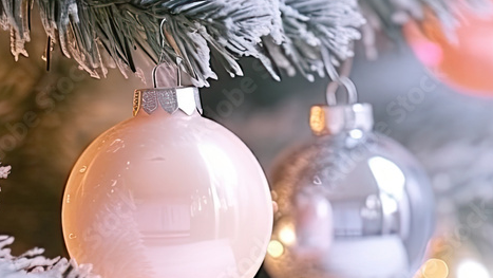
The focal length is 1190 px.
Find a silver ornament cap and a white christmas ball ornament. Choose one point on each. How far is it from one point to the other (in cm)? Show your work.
Silver ornament cap: at (167, 97), depth ~ 31.5 cm
White christmas ball ornament: at (168, 208), depth ~ 29.8 cm
Offset in the image plane ~ 3.0 cm
Depth offset = 31.5 - 29.8 = 1.7 cm
Distance = sqrt(offset in the image plane**2 + depth offset**2) = sqrt(3.0**2 + 1.7**2) = 3.4 cm
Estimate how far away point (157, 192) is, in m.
0.299
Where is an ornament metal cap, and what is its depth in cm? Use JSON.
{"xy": [341, 113], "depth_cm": 38.8}
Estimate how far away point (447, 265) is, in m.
0.479
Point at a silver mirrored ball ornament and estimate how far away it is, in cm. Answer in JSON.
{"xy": [347, 212], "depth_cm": 36.9}
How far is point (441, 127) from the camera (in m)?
0.477
